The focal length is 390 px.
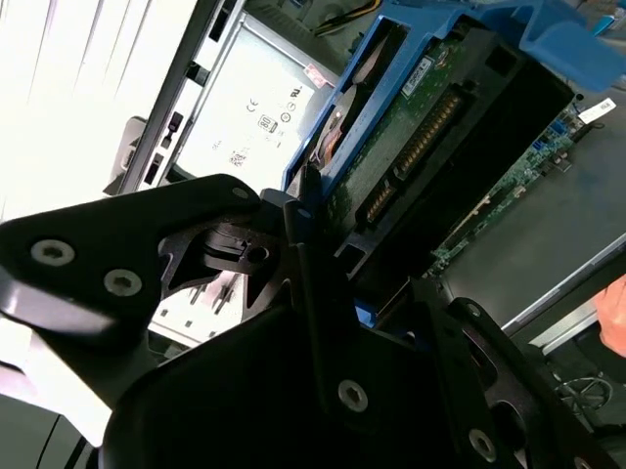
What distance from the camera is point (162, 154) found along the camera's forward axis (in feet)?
0.870

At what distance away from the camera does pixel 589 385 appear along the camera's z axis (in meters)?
1.679

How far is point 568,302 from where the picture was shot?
317mm

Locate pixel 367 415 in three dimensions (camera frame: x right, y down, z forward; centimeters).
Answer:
(1.0, 3.2, 6.6)

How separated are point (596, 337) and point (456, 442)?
0.820 metres

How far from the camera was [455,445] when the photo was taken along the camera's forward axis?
0.068m

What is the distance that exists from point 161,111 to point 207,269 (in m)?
0.177

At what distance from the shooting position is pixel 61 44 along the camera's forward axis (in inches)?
15.18

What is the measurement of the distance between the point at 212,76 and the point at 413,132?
177 millimetres

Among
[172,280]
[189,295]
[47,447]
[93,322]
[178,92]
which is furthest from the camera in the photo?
[47,447]

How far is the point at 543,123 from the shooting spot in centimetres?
9.9

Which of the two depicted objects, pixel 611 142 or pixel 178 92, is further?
pixel 611 142

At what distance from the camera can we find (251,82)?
24.6 cm

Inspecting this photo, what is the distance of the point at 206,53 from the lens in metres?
0.229

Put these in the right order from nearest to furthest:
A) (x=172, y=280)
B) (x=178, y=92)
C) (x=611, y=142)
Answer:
(x=172, y=280)
(x=178, y=92)
(x=611, y=142)

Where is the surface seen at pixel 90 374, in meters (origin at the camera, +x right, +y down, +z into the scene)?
(-0.036, 0.023, 0.062)

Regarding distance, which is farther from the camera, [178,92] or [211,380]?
[178,92]

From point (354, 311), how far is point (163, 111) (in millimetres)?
212

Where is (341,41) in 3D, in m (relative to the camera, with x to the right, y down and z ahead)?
(0.029, -0.182, 0.366)

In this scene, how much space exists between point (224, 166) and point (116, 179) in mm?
237

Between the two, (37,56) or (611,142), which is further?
(37,56)

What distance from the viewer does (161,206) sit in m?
0.089

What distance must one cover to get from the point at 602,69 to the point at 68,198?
543mm
